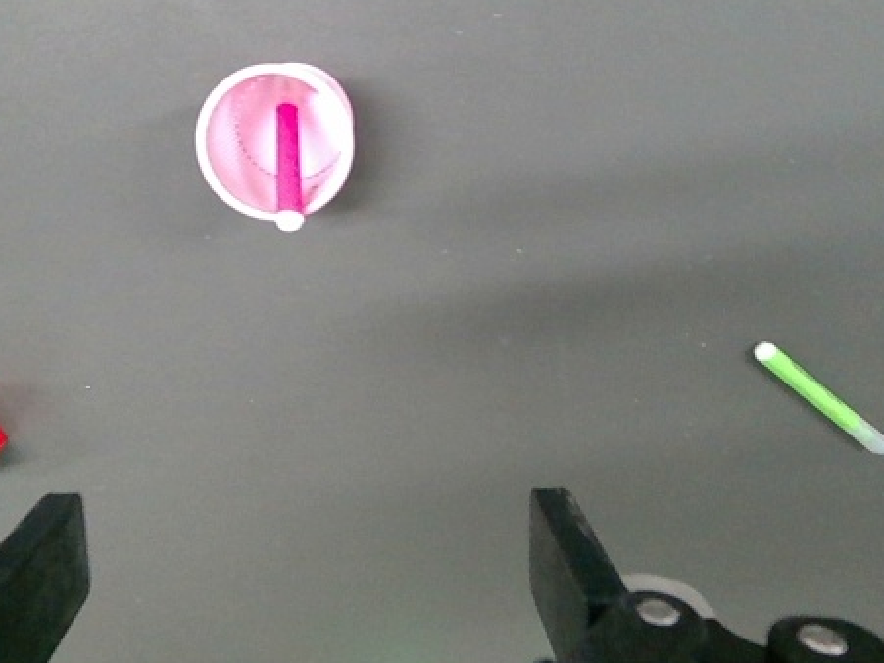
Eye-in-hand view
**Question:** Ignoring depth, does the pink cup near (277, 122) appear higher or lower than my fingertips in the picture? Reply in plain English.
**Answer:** The pink cup near (277, 122) is higher in the picture.

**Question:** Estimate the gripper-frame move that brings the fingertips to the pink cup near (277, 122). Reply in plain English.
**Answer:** Travel 4.2 cm to the left, 11.6 cm up and 32.6 cm forward.

